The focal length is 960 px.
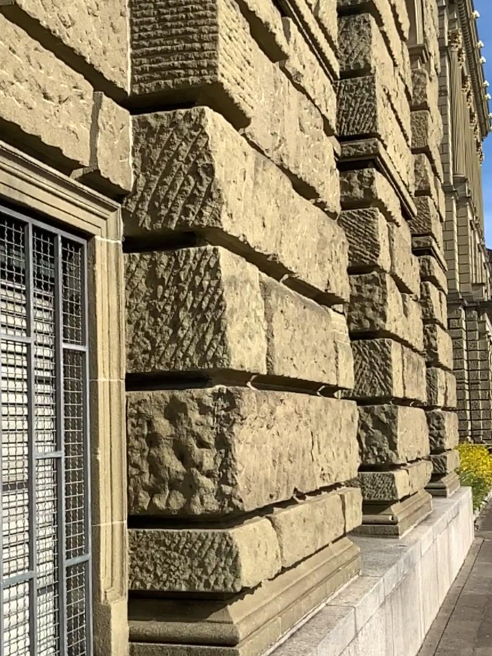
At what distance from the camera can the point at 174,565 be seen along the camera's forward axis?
10.9 ft

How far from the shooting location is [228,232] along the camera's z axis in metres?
3.62

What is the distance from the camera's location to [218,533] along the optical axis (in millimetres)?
3309

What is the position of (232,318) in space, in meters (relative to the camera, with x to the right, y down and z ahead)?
(-0.05, -0.04, 3.53)

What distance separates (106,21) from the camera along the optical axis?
338 centimetres

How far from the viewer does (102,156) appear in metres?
3.34

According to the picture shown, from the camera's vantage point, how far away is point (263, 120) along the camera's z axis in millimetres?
4203

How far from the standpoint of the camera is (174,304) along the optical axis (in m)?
3.45

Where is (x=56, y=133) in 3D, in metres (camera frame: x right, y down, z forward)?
(-0.60, -0.62, 3.06)

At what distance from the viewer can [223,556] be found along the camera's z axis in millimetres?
3313

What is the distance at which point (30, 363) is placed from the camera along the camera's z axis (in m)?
3.18

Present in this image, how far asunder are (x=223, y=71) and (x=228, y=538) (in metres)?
1.77

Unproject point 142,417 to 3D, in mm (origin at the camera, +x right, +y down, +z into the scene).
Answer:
(-365, 313, 3360)
